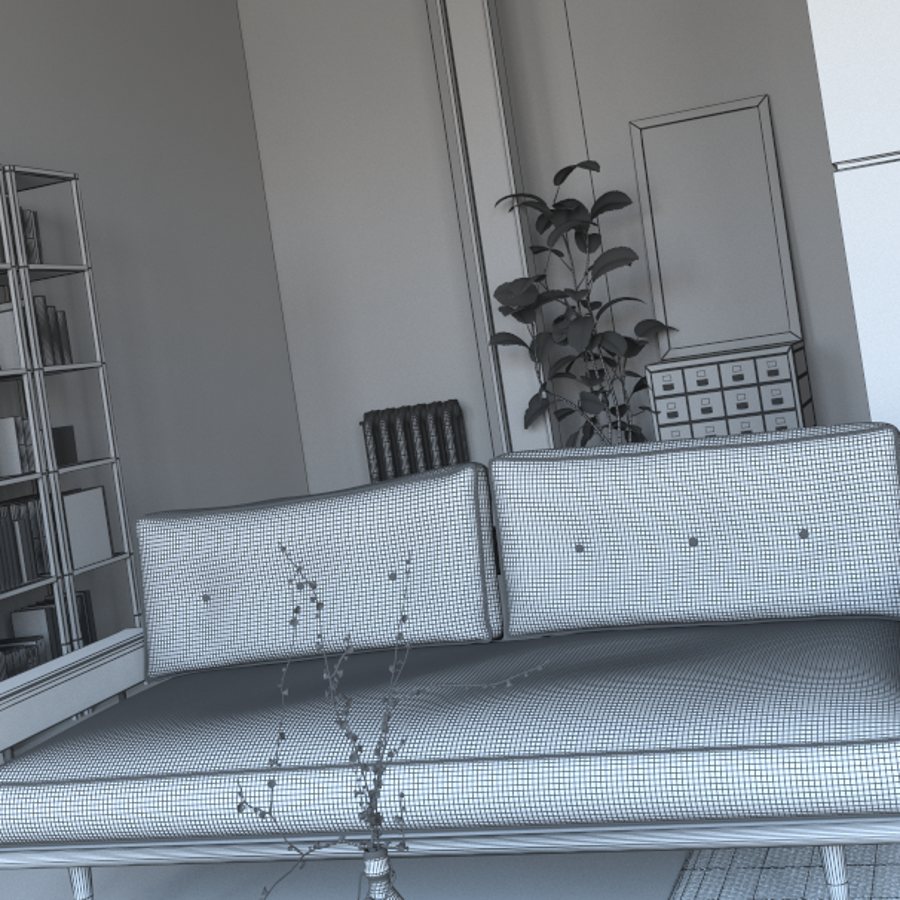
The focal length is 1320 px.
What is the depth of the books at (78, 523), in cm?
557.2
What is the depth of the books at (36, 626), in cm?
545.3
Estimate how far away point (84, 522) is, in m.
5.54
